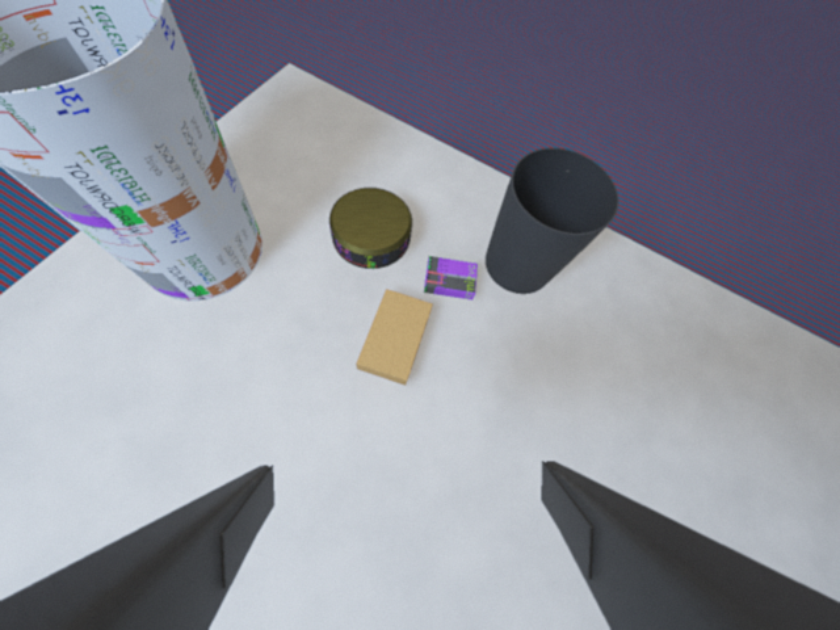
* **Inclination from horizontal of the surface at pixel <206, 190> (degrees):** 88
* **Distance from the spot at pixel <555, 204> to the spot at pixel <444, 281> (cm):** 13.6
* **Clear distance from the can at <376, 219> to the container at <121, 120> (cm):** 7.1
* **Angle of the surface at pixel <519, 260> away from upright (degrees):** 4
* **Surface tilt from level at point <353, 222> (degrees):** 0
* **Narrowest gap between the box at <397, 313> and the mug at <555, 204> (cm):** 7.7
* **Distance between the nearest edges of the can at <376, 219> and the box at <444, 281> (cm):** 2.4
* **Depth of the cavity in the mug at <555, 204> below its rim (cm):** 11.0
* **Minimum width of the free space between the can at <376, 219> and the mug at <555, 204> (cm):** 8.1
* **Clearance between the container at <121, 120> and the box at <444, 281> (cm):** 17.1
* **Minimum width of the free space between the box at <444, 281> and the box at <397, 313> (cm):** 1.8
